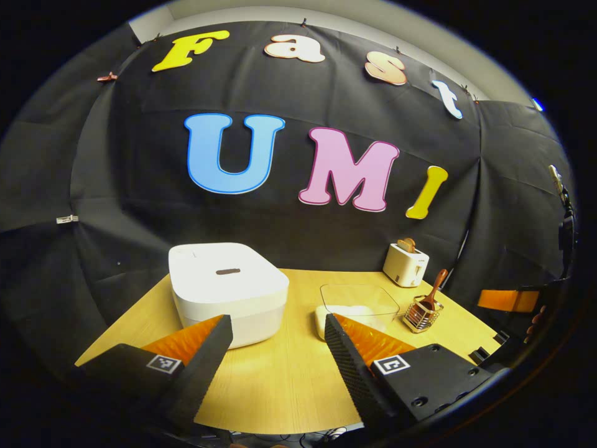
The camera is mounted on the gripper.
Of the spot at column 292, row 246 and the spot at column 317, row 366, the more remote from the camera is the spot at column 292, row 246.
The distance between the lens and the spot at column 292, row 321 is 0.486 m.
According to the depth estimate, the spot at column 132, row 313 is 0.336 m from the camera.
